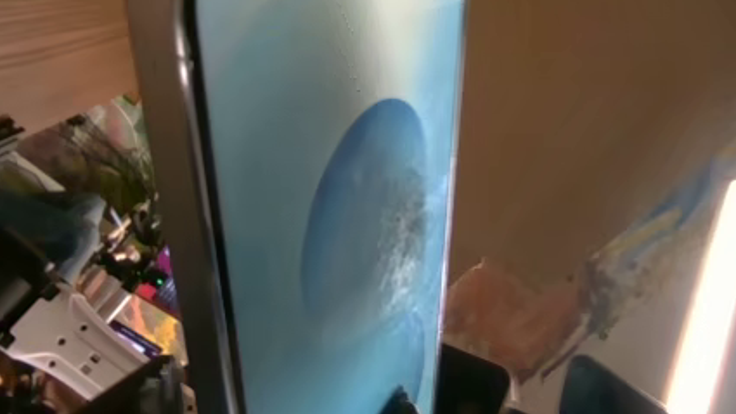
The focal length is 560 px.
Operator: how far is the phone off the gripper line vertically in the hand cam
Options: down: 6.1 cm | up: 6.1 cm
Robot: up: 6.1 cm
